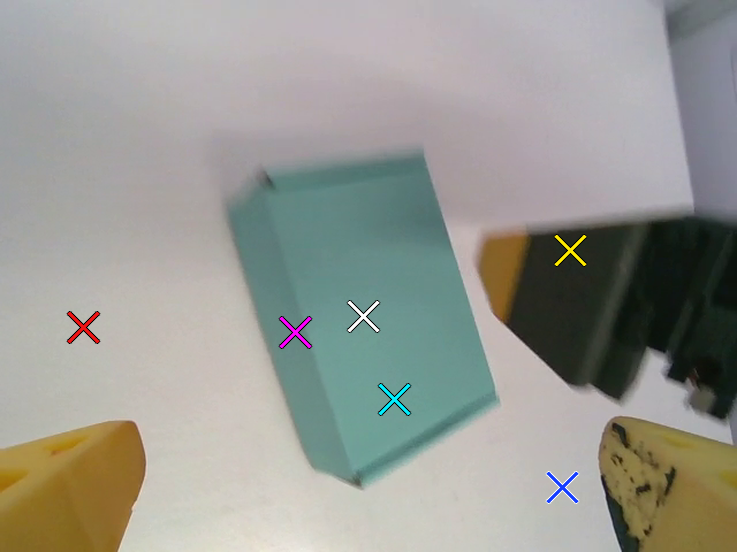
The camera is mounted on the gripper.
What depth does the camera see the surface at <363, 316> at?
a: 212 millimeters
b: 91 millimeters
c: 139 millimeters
a
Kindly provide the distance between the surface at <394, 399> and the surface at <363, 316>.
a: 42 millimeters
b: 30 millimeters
a
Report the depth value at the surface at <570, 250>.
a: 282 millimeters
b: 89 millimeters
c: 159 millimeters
c
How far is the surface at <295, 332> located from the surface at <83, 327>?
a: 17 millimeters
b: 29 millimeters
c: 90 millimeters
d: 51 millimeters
c
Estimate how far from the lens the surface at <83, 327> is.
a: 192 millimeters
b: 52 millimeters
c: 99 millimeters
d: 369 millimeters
a
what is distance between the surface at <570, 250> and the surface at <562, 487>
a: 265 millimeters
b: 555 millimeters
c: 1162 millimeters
a
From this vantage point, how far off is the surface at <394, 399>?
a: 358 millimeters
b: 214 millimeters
b
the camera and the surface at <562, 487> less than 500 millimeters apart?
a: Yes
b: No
a
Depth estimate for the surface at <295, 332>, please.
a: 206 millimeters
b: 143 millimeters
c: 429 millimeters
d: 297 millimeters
a
